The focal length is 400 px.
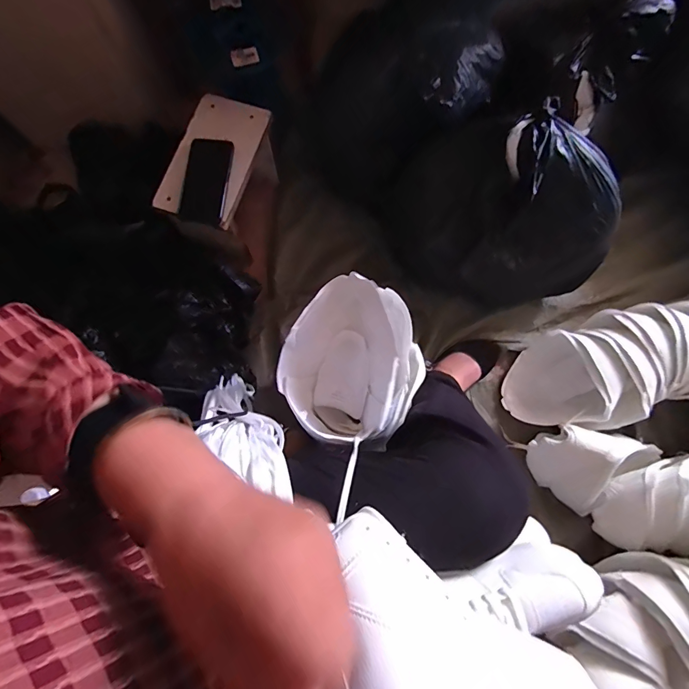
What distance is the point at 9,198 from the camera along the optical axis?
1.076m

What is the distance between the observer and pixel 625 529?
74.1 cm

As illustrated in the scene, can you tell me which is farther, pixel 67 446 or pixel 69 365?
pixel 69 365

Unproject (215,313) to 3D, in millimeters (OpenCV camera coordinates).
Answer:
(-260, -62, 802)

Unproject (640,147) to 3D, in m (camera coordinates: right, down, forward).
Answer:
(0.671, -0.447, 0.899)

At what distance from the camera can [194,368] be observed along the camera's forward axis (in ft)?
2.656

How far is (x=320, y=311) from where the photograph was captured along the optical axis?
55.5 centimetres

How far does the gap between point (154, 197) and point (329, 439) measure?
555 mm

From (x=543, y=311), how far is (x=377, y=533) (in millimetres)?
801

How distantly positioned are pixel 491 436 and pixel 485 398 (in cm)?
41.0

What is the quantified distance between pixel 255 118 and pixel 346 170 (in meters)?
0.223

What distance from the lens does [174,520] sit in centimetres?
20.4

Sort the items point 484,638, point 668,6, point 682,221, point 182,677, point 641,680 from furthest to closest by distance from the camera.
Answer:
point 682,221, point 668,6, point 641,680, point 484,638, point 182,677

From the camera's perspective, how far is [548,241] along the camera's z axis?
2.470 ft

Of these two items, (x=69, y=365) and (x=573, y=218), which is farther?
(x=573, y=218)

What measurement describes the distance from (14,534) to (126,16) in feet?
4.061

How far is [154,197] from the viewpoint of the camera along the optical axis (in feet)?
2.374

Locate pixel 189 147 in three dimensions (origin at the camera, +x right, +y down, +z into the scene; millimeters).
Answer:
(-294, -374, 752)

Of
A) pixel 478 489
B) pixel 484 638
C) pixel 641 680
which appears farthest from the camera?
pixel 641 680

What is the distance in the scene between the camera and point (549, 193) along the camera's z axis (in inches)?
28.67

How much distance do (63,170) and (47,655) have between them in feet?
3.942

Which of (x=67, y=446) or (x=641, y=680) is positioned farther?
(x=641, y=680)

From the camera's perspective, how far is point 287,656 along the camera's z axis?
160mm
